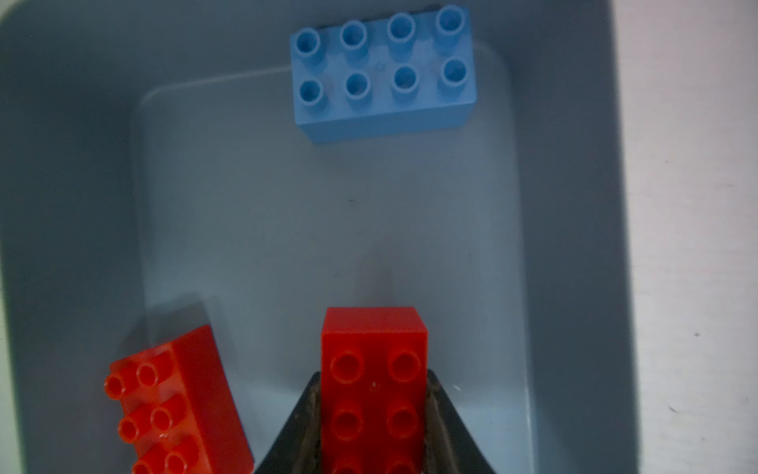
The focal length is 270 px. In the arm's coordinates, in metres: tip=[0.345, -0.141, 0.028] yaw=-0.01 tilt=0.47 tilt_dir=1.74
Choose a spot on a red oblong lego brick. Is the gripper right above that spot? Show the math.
Red oblong lego brick: pixel (374, 370)
Where the gripper would land: (375, 383)
Gap right in the picture: about 0.001 m
Gap up in the picture: about 0.013 m
Picture right, in the arm's axes = (cos(yaw), sin(yaw)) = (cos(-0.01), sin(-0.01)) = (1.000, -0.010)
Picture up, in the arm's axes = (-sin(yaw), cos(yaw)) = (0.010, 1.000)
Move = gap right * picture right + gap up * picture up = 0.001 * (1.000, -0.010) + 0.013 * (0.010, 1.000) = (0.001, 0.013) m
Goal = tip + move = (0.345, -0.141) + (0.001, 0.013) = (0.346, -0.128) m
Distance to move = sqrt(0.001^2 + 0.013^2) = 0.013 m
Lined up (within 0.02 m)? 0.013 < 0.02, so yes
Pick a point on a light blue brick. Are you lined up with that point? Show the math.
Light blue brick: pixel (383, 70)
Where the gripper would land: (375, 383)
Gap right in the picture: about 0.003 m
Gap up in the picture: about 0.103 m
Picture right, in the arm's axes = (cos(yaw), sin(yaw)) = (cos(-0.01), sin(-0.01)) = (1.000, -0.010)
Picture up, in the arm's axes = (-sin(yaw), cos(yaw)) = (0.010, 1.000)
Move = gap right * picture right + gap up * picture up = 0.003 * (1.000, -0.010) + 0.103 * (0.010, 1.000) = (0.004, 0.103) m
Goal = tip + move = (0.345, -0.141) + (0.004, 0.103) = (0.349, -0.038) m
Distance to move = sqrt(0.004^2 + 0.103^2) = 0.103 m
Lined up (within 0.02 m)? 0.103 >= 0.02, so no
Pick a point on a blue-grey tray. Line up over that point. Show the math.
Blue-grey tray: pixel (70, 206)
Where the gripper would land: (375, 383)
Gap right in the picture: about -0.118 m
Gap up in the picture: about 0.060 m
Picture right, in the arm's axes = (cos(yaw), sin(yaw)) = (cos(-0.01), sin(-0.01)) = (1.000, -0.010)
Picture up, in the arm's axes = (-sin(yaw), cos(yaw)) = (0.010, 1.000)
Move = gap right * picture right + gap up * picture up = -0.118 * (1.000, -0.010) + 0.060 * (0.010, 1.000) = (-0.117, 0.061) m
Goal = tip + move = (0.345, -0.141) + (-0.117, 0.061) = (0.228, -0.080) m
Distance to move = sqrt((-0.117)^2 + 0.061^2) = 0.132 m
Lined up already (within 0.02 m)? 0.132 >= 0.02, so no
